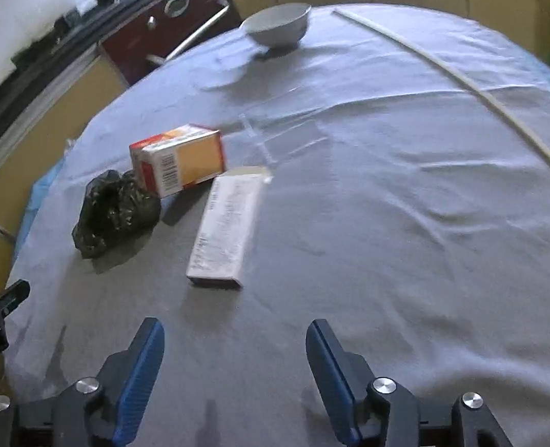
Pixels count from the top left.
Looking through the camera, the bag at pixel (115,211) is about 277 mm away.
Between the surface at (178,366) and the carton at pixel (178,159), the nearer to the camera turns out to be the surface at (178,366).
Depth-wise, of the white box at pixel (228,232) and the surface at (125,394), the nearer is the surface at (125,394).
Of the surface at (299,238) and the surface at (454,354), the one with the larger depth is the surface at (299,238).
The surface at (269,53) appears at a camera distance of 462 mm.
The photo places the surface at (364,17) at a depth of 462 mm.
